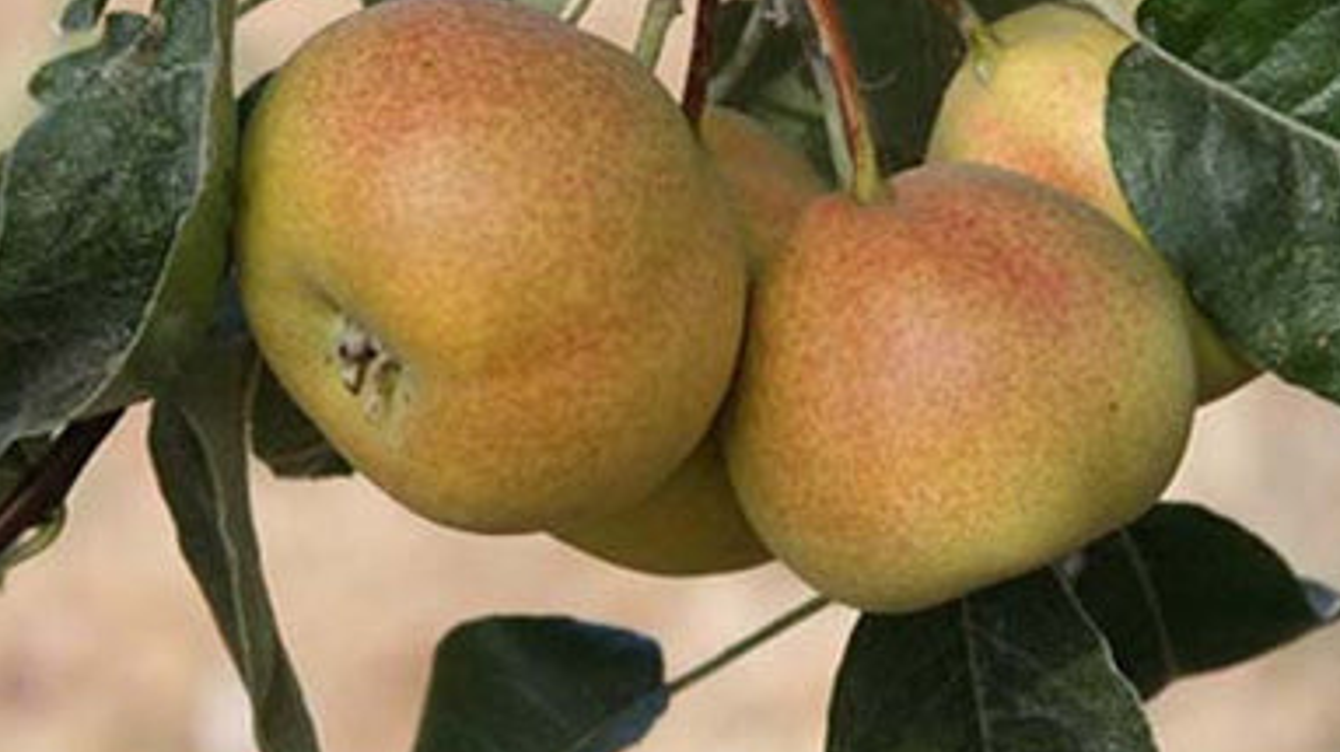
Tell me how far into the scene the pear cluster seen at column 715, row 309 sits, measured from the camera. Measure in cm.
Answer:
58.5 cm
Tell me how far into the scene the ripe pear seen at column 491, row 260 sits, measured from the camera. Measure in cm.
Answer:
57.2 cm
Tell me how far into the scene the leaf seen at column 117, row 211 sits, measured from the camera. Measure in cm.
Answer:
58.5 cm
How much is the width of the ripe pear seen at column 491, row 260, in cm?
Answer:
5.7 cm
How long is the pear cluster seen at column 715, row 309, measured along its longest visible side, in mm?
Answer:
106 mm
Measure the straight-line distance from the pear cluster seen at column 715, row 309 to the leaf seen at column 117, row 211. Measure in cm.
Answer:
6.3 cm
